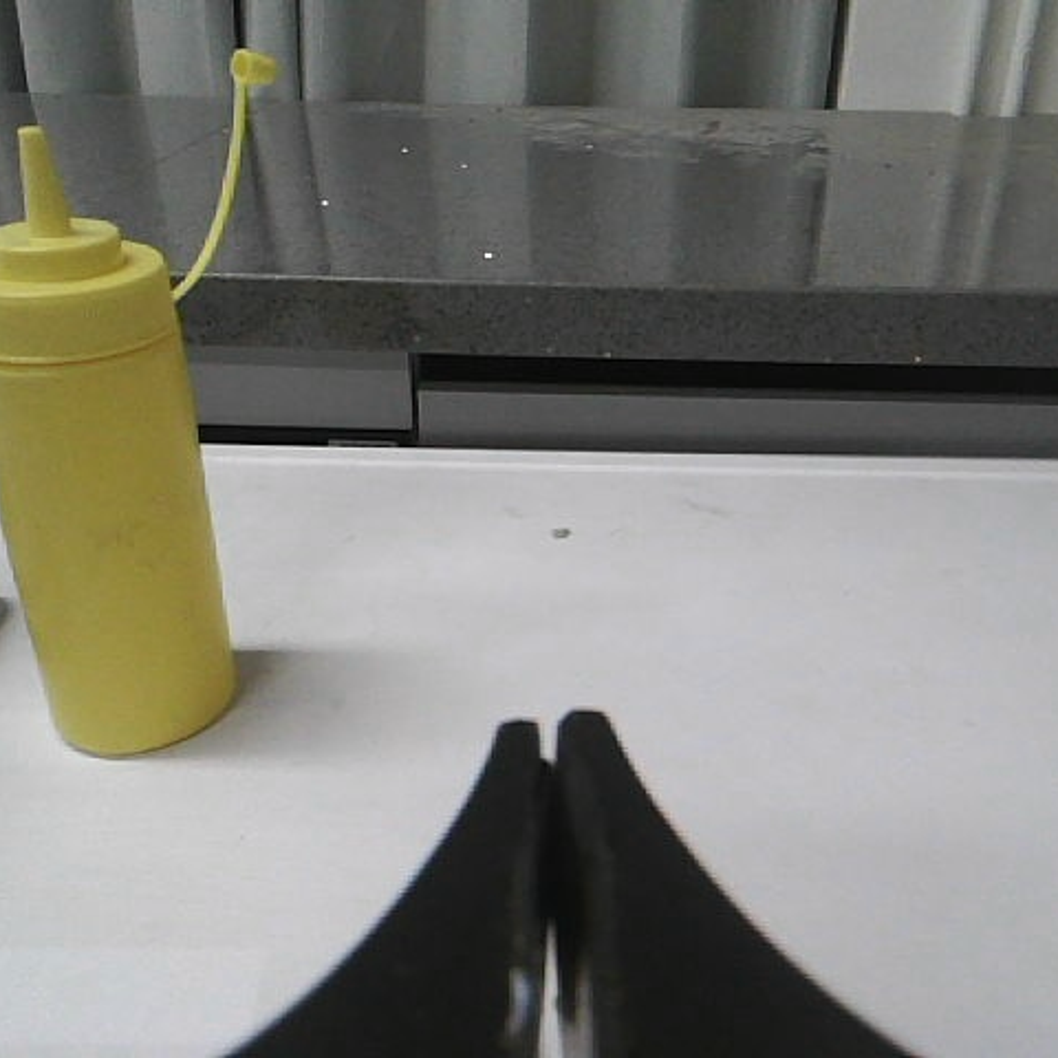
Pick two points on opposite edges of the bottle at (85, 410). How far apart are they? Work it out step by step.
True size ≈ 19.7 cm
Edge pixels: (20, 138), (165, 743)
Size in the image = √((165 - 20)² + (743 - 138)²) = 622 px
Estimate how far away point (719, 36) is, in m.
1.079
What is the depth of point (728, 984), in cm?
6.8
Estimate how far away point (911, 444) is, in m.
0.600
